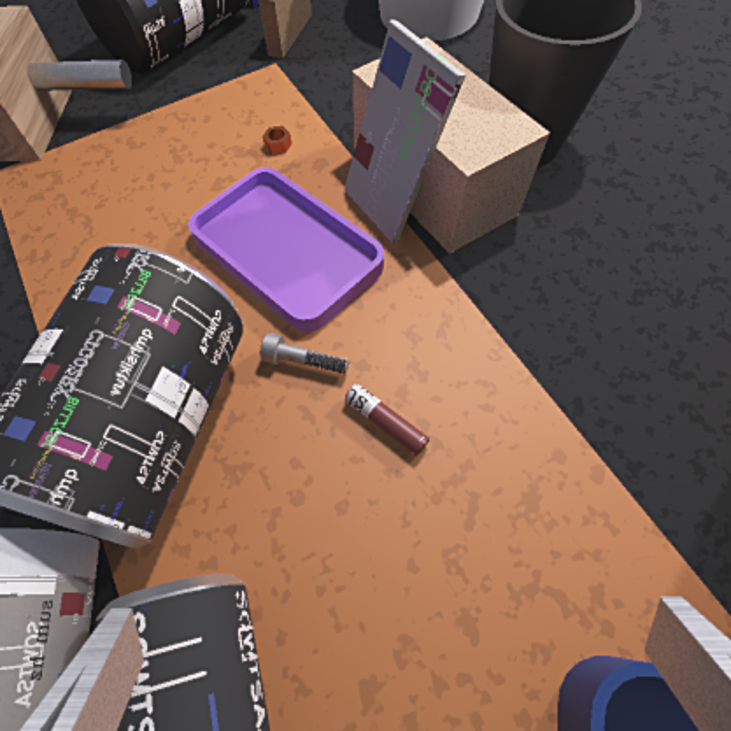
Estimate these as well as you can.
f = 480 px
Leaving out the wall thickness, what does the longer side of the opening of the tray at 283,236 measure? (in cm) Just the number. 9.9
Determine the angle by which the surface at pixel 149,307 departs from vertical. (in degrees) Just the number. 64
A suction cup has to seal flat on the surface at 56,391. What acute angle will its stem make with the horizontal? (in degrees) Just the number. 86
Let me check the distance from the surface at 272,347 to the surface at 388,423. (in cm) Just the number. 6.8
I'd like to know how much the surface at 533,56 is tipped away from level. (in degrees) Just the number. 82
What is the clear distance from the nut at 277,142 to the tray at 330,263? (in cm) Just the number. 2.6
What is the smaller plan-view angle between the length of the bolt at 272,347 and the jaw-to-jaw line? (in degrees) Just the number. 18
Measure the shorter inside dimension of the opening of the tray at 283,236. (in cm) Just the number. 5.9
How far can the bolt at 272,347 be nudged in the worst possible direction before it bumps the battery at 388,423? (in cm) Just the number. 0.8
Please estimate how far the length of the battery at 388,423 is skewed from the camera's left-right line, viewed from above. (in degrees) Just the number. 40
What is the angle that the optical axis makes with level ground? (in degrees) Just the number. 62
